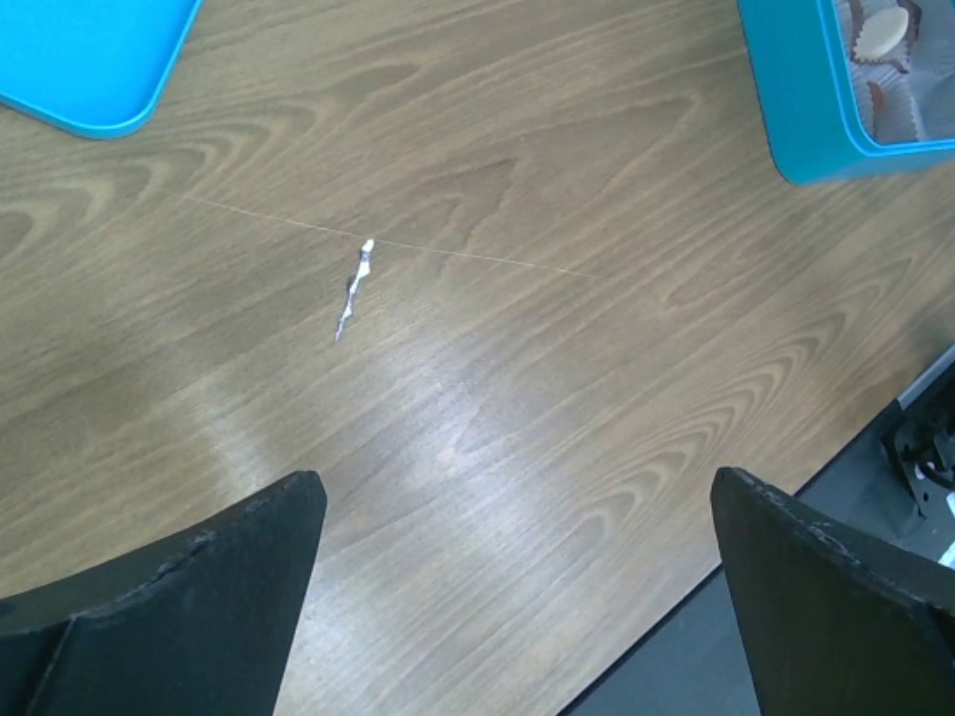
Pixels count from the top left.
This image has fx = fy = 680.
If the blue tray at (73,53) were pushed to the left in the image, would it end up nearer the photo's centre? No
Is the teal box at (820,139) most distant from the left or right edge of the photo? Left
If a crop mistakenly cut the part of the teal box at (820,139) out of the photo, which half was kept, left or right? Left
